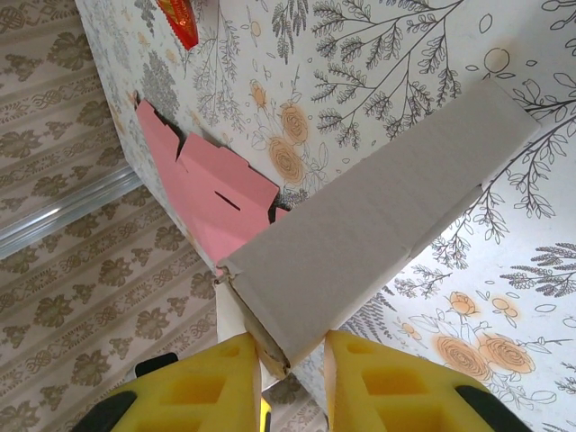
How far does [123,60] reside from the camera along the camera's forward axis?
0.44 meters

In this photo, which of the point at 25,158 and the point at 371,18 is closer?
the point at 371,18

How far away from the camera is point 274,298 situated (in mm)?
83

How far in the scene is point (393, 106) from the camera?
0.579 feet

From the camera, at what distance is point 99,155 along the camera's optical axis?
0.75 metres

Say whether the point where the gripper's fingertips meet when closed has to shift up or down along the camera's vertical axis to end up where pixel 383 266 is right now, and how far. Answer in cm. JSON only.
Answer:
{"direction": "up", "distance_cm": 2.2}

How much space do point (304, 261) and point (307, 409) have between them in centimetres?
76.5

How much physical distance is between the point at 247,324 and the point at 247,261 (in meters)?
0.01

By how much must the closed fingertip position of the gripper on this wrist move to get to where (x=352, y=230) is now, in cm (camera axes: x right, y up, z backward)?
(1.5, 3.2, -0.1)

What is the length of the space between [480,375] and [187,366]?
24.4 centimetres

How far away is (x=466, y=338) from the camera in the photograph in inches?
9.14

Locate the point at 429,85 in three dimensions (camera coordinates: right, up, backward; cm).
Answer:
(6.2, 5.8, -15.6)

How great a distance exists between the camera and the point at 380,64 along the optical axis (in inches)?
6.67

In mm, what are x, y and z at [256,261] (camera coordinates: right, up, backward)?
(-8, -11, -85)

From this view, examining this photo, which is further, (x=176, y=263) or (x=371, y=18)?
(x=176, y=263)

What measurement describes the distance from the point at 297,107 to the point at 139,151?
0.50 m

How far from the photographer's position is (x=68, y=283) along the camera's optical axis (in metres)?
0.74

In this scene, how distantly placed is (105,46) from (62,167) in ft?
1.13

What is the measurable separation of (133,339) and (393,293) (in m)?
0.64

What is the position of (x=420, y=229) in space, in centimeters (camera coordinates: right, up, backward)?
(3.7, -0.4, -9.9)

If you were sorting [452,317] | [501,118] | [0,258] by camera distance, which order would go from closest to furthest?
[501,118], [452,317], [0,258]

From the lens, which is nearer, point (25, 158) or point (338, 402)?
point (338, 402)

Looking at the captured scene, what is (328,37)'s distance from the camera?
0.18 m

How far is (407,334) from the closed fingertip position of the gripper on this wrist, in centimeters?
22.3

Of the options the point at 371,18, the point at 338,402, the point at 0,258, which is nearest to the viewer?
the point at 338,402

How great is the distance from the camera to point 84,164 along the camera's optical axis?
73.7cm

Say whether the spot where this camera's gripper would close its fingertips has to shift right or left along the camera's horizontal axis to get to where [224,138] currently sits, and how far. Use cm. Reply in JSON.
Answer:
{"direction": "left", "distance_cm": 6.6}
